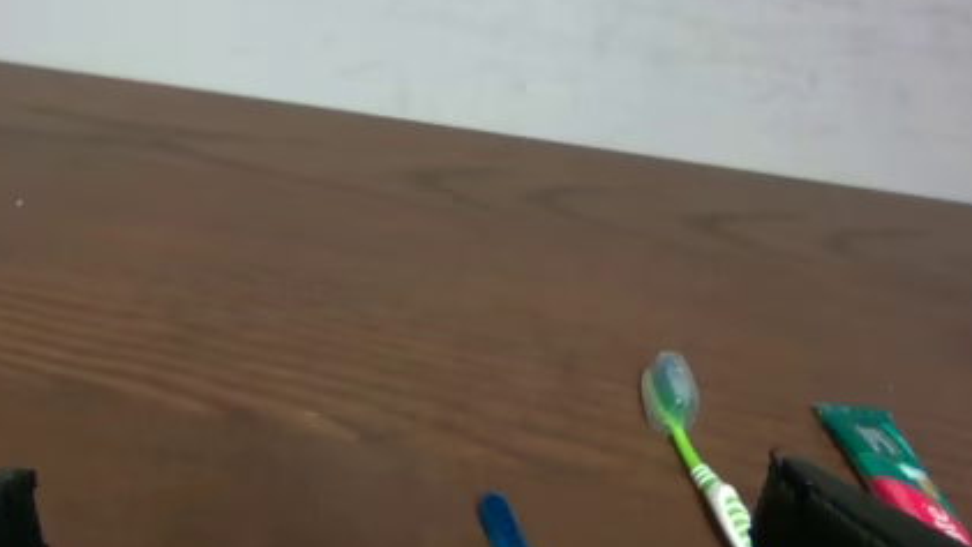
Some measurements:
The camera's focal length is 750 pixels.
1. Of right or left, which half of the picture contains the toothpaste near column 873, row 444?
right
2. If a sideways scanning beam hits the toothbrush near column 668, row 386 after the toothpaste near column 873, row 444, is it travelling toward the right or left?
left
